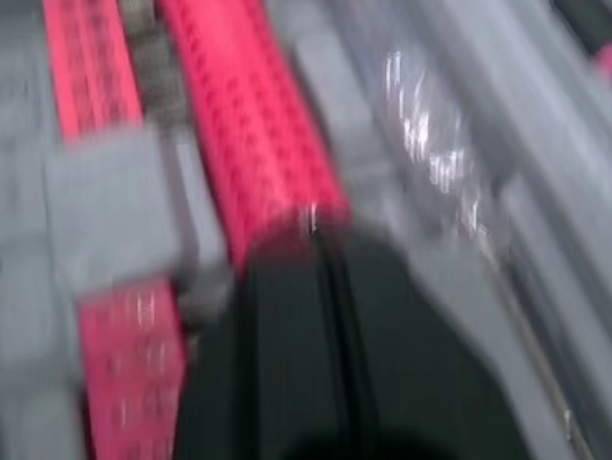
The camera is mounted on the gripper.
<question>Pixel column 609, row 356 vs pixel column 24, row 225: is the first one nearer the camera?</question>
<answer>yes</answer>
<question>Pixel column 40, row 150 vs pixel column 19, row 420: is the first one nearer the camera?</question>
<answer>no</answer>
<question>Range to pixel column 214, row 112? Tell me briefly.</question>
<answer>In camera coordinates, pixel column 214, row 112 has a depth of 12.2 cm.</answer>
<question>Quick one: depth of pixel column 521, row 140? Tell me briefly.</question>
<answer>Pixel column 521, row 140 is at a depth of 11.7 cm.</answer>
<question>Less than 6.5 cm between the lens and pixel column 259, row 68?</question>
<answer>no</answer>
